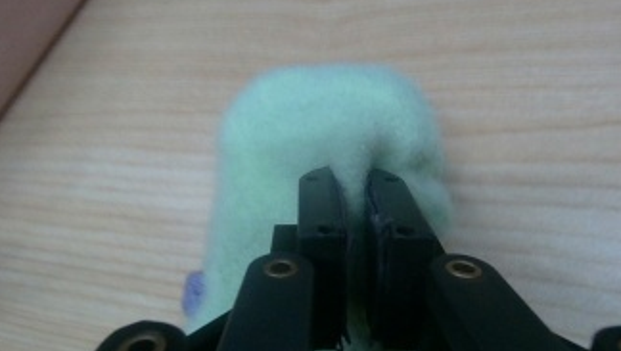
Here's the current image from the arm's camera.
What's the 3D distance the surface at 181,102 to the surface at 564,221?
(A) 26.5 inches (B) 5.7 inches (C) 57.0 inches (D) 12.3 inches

B

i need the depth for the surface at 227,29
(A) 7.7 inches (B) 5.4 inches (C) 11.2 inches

A

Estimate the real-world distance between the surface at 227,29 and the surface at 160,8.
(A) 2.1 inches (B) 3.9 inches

A

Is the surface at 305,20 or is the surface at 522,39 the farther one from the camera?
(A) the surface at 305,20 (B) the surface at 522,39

A

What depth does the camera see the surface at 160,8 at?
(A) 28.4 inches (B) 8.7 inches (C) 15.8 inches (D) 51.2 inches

B

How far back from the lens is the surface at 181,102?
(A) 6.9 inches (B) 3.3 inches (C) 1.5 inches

A

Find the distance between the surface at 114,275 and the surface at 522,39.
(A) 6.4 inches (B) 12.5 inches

A

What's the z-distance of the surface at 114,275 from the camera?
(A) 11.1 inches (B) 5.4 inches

B

